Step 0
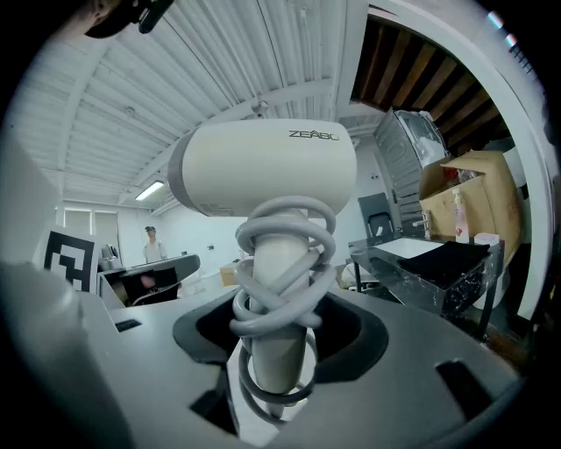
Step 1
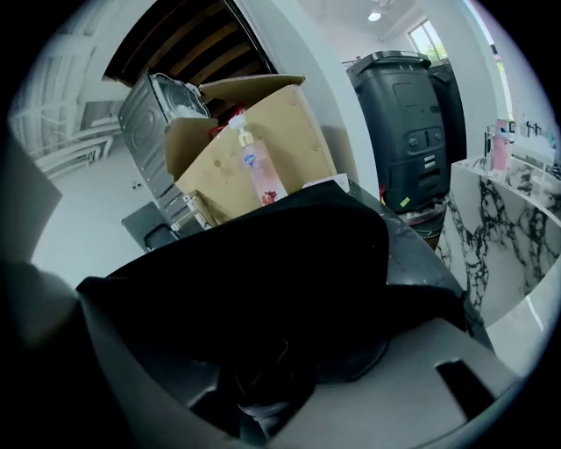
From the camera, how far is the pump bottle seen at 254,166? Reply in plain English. Looking through the camera, the pump bottle seen at 254,166 is about 28.7 centimeters away.
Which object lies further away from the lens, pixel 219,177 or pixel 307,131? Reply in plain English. Between pixel 307,131 and pixel 219,177, the one that lies farther from the camera is pixel 219,177.
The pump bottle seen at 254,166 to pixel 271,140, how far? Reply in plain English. The segment joining the pump bottle seen at 254,166 and pixel 271,140 has a length of 9.1 centimeters.
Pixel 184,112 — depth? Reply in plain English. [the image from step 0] Seen from the camera, pixel 184,112 lies at a depth of 123.9 centimeters.
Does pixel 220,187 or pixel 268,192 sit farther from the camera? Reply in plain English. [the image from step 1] Of pixel 220,187 and pixel 268,192, the one with the larger depth is pixel 220,187.
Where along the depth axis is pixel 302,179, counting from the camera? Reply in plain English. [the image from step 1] Pixel 302,179 sits 37.4 centimeters from the camera.
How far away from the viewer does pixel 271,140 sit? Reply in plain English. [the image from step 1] Along the camera's viewing axis, pixel 271,140 is 30.9 centimeters out.
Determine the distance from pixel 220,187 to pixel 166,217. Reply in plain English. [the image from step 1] The real-world distance between pixel 220,187 and pixel 166,217 is approximately 83.6 centimeters.
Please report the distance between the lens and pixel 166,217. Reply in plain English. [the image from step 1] The distance between the lens and pixel 166,217 is 86.0 centimeters.
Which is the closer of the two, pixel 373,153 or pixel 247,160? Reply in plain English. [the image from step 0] Of pixel 373,153 and pixel 247,160, the one in front from the camera's view is pixel 247,160.
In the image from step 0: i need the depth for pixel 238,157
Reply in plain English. The z-distance from the camera to pixel 238,157 is 8.4 centimeters.
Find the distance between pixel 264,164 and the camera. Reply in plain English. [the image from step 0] The z-distance from the camera to pixel 264,164 is 8.5 centimeters.
